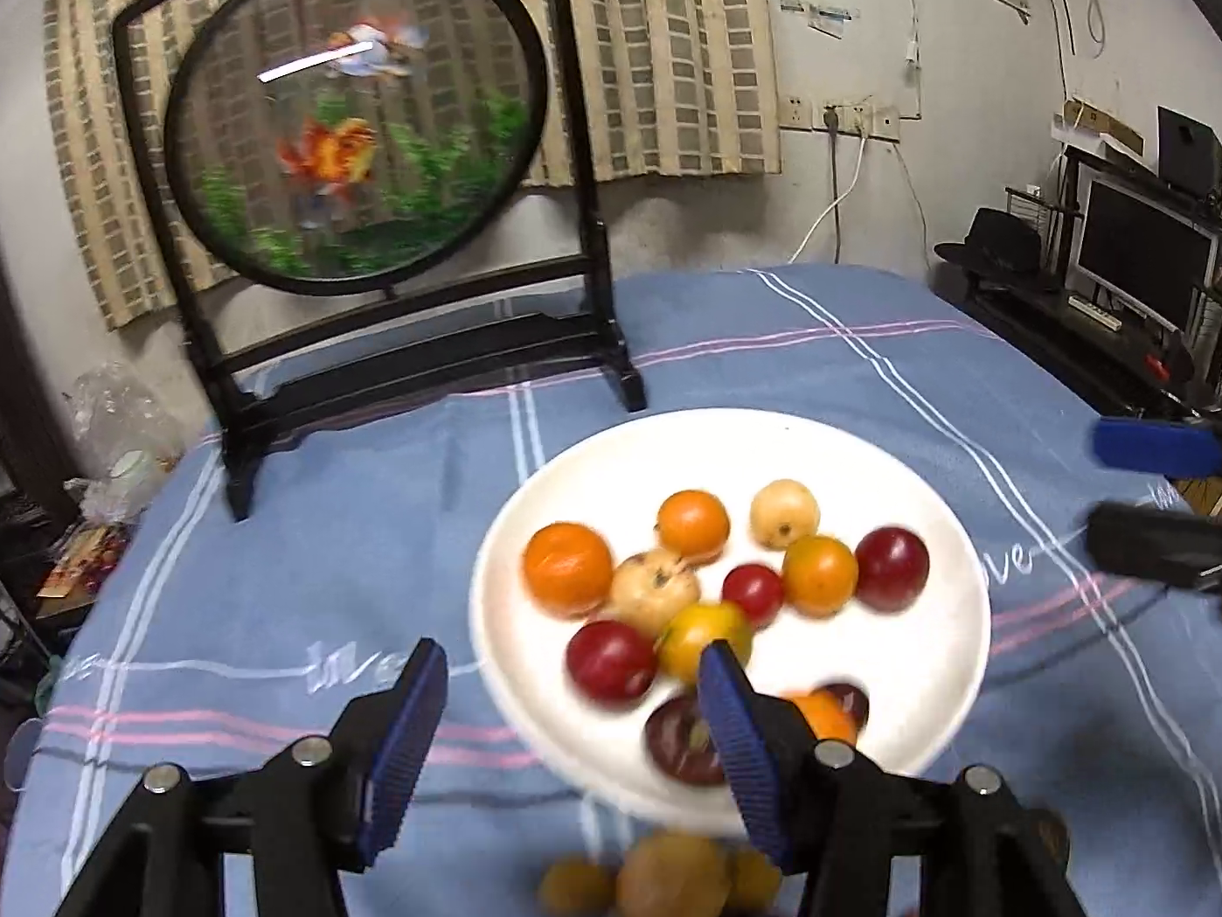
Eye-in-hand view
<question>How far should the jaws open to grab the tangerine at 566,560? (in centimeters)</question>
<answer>Approx. 4.2 cm.</answer>
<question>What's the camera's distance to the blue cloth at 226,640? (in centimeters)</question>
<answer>Approx. 27.6 cm.</answer>
